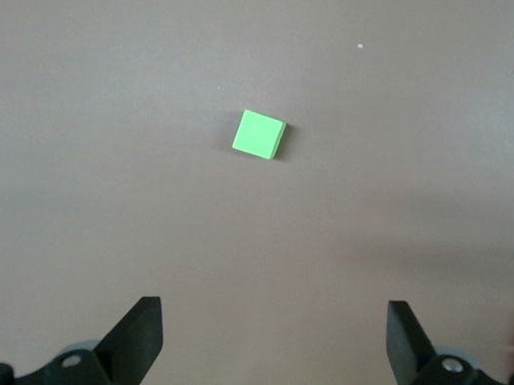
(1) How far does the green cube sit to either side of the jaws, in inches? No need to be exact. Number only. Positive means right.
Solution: -2
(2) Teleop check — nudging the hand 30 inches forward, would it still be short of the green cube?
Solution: no
